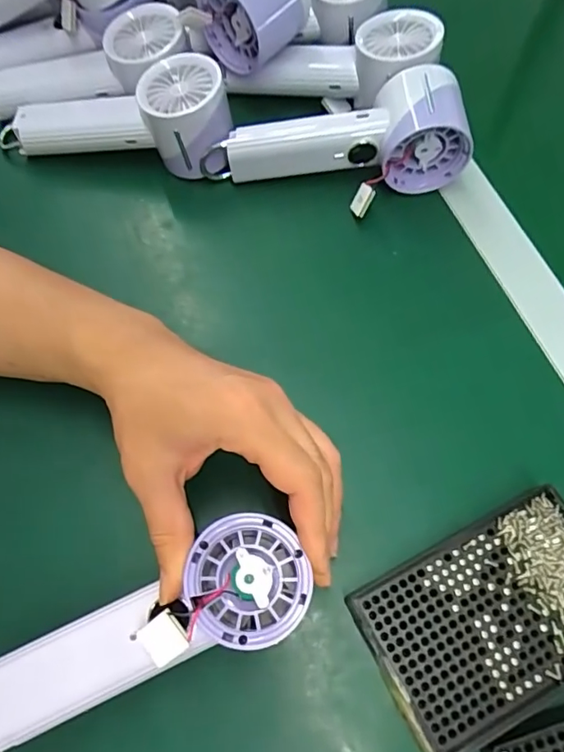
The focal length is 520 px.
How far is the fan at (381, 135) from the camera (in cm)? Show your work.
Opposite edges: (206, 178), (460, 88)
Physical size ~ 20.0 cm
Size in the image = sqrt((460 - 206)**2 + (178 - 88)**2) = 269 px
Distance from the camera = focal length * physical size / size in the image = 520 * 20.0 / 269 = 38.7 cm
